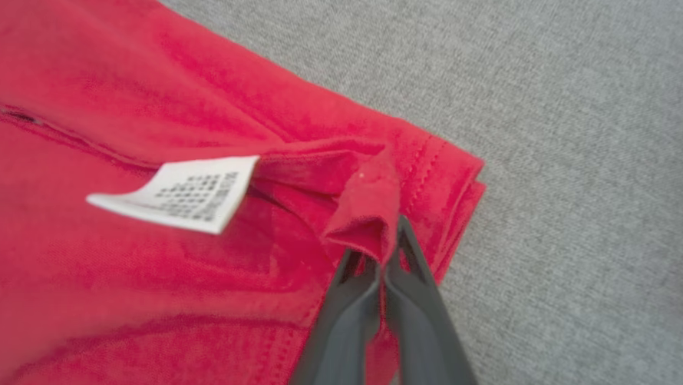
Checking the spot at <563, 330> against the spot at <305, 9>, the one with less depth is the spot at <563, 330>.
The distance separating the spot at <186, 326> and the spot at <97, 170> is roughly 5.4 cm.
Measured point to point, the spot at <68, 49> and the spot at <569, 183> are 16.6 cm apart.
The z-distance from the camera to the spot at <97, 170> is 11.7 cm.
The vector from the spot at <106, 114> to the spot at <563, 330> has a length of 15.1 cm.
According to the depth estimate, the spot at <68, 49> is 12.5 cm from the camera.
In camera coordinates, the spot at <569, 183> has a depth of 11.4 cm.
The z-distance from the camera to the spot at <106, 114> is 12.1 cm.
